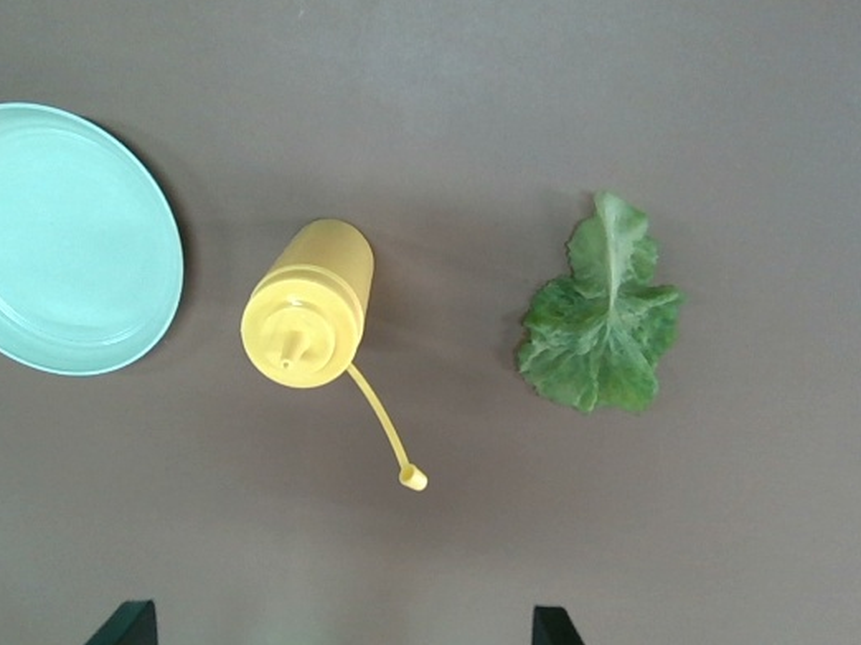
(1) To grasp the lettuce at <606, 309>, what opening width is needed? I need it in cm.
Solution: roughly 10.9 centimetres
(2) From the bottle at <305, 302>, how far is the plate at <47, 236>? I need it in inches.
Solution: roughly 10.9 inches
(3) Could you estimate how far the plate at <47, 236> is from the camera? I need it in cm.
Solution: roughly 48.0 centimetres
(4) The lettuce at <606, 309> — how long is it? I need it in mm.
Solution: roughly 159 millimetres
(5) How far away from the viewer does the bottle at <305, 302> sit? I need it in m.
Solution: roughly 0.325 metres
